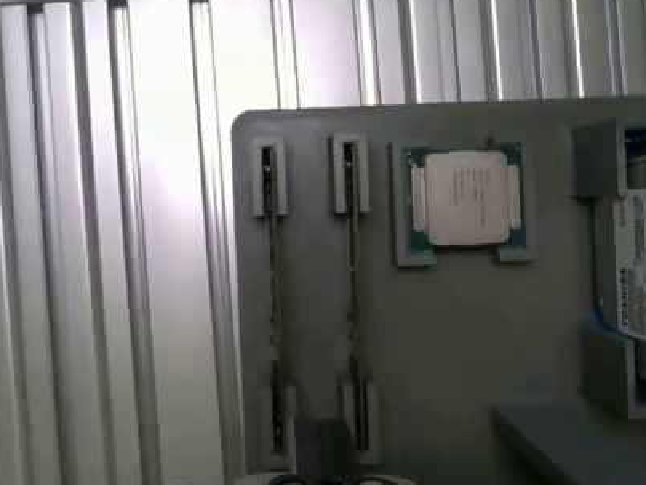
The grey holder tray near (525,338) is at a depth of 309 mm.
The photo places the slatted metal table near (79,290) at a depth of 295 mm.
Along the camera's viewing axis, the processor chip near (464,199) is 289 mm out.
The z-distance from the camera to pixel (406,380) is 305 mm.
Along the camera's viewing axis, pixel (541,172) is 305 mm out.
Measured from the camera, pixel (71,125) is 291 mm away.
Going straight from the grey holder tray near (525,338) to the processor chip near (464,199) covers 75 mm.
